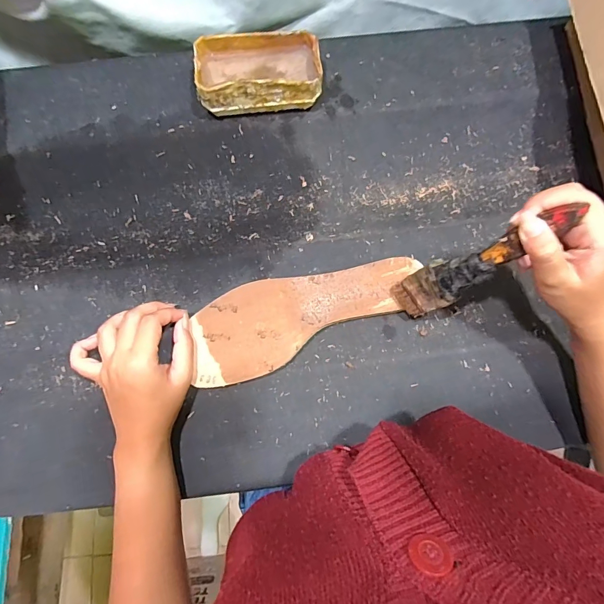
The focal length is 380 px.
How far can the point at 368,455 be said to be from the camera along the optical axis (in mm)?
258

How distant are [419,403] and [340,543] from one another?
7.24 inches

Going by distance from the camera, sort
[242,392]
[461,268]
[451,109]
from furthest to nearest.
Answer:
1. [451,109]
2. [242,392]
3. [461,268]

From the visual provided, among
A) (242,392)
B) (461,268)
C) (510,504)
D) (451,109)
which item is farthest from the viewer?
(451,109)

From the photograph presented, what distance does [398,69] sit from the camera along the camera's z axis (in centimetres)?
42.4

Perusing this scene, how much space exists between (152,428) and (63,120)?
0.342 meters

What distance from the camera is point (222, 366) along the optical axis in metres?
0.352

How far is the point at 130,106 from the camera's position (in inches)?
16.16

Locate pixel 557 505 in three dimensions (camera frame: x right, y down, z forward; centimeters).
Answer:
(12.5, 9.9, 18.4)

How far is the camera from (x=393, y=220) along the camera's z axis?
16.16 inches

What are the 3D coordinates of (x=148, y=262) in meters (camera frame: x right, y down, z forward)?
(-0.156, -0.040, 0.384)

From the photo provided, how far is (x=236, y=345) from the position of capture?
35.5 centimetres

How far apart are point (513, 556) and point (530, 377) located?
234 mm

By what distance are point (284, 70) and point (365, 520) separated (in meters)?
0.424

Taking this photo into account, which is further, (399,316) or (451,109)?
(451,109)

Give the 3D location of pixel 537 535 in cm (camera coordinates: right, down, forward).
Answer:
(10.8, 10.7, 17.4)

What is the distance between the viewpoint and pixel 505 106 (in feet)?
1.400

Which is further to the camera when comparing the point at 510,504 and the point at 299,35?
the point at 299,35

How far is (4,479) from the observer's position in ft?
1.114

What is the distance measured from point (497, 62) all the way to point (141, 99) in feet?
1.315

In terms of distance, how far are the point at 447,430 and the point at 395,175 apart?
0.953 ft

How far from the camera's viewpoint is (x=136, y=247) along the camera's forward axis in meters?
0.404

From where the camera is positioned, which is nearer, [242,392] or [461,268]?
[461,268]
